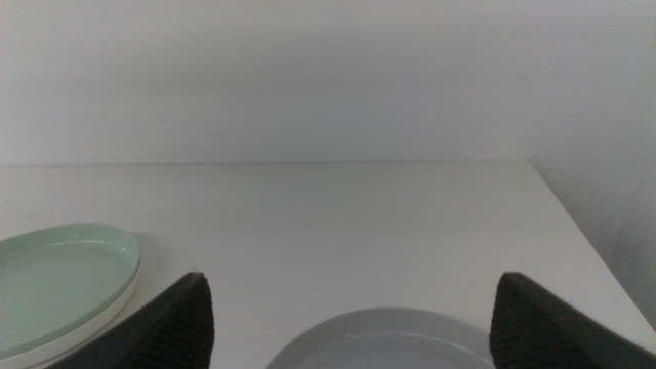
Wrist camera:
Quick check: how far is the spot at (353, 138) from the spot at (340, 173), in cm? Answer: They're about 5.5 centimetres apart.
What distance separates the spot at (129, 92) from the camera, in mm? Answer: I'd estimate 632 millimetres.
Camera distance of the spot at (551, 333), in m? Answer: Maybe 0.091 metres.
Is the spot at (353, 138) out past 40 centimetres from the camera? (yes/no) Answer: yes
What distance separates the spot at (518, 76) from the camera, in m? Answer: That's 0.592 metres.
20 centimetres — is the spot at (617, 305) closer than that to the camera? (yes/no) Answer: no
